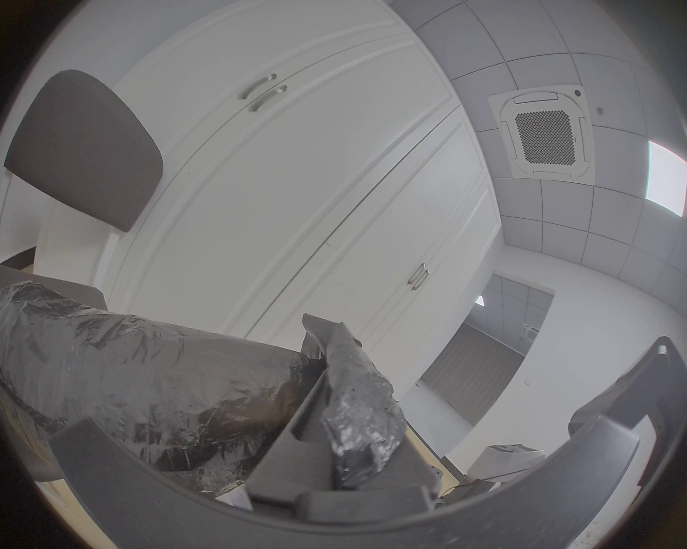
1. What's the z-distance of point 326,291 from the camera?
The depth is 0.565 m.
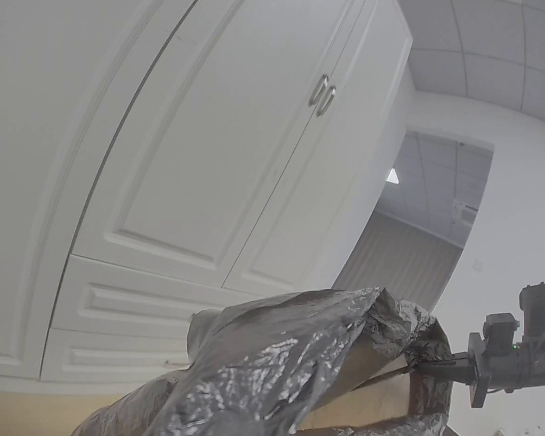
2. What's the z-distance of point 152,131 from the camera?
The depth is 0.382 m.
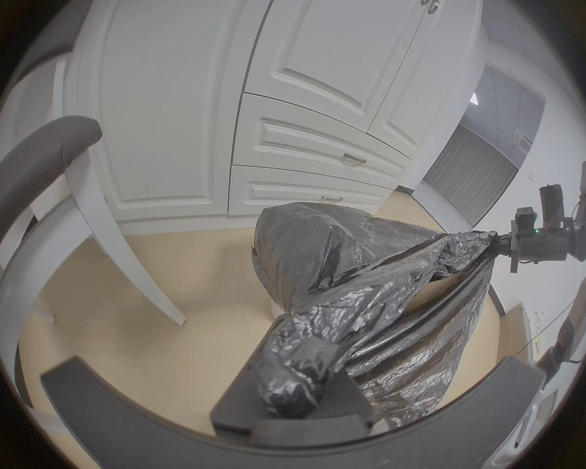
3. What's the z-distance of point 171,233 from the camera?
The depth is 0.475 m.
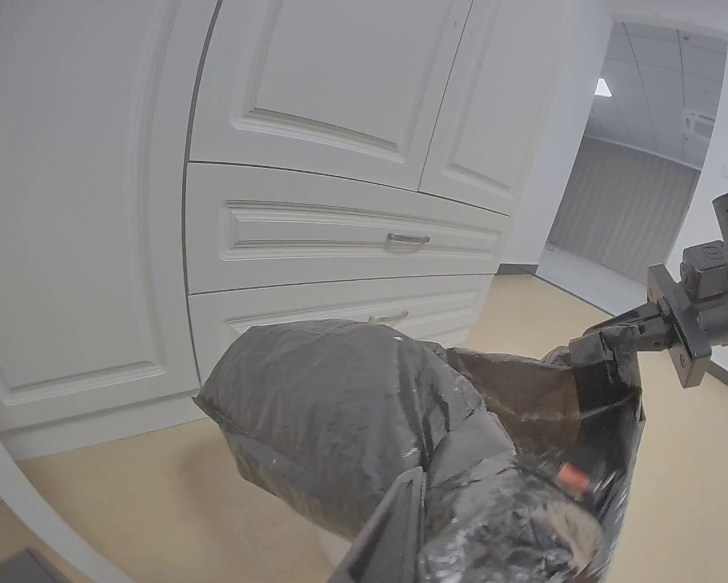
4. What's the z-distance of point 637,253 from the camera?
The depth is 4.102 m.
